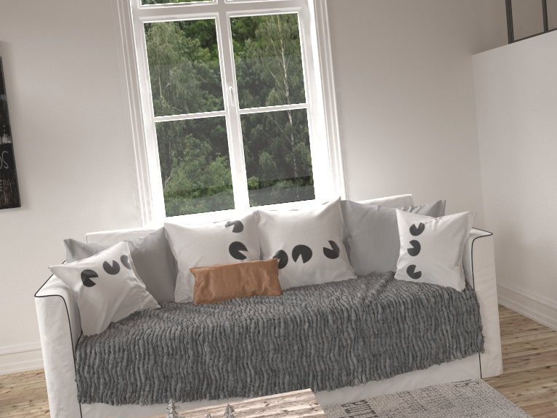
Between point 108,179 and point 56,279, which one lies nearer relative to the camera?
point 56,279

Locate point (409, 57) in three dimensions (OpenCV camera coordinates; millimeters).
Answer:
(795, -919, 3869)

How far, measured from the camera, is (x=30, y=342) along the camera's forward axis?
366 centimetres

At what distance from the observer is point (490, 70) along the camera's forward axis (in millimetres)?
3734

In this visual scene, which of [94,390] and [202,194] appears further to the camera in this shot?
[202,194]

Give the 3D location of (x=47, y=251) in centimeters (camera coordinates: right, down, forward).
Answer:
(-128, 23, 362)

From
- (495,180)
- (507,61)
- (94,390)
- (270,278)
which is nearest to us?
(94,390)

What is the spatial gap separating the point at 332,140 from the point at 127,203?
126cm

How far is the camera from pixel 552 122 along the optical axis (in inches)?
126

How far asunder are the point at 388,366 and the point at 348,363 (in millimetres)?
178

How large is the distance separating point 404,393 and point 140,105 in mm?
2105

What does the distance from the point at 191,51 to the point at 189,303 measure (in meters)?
1.65

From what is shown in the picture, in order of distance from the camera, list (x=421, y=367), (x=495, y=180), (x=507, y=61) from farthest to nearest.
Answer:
(x=495, y=180) > (x=507, y=61) > (x=421, y=367)

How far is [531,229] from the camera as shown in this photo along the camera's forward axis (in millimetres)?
3520

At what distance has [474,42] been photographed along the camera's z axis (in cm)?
393

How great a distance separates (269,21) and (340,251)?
161 centimetres

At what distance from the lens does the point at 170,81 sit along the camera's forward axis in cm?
385

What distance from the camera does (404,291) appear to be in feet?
9.33

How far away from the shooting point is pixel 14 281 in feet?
11.8

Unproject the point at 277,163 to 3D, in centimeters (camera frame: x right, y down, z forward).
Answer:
(-1, -28, 401)

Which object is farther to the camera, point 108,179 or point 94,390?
point 108,179

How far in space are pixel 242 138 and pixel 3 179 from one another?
1364mm

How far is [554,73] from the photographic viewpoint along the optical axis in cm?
313
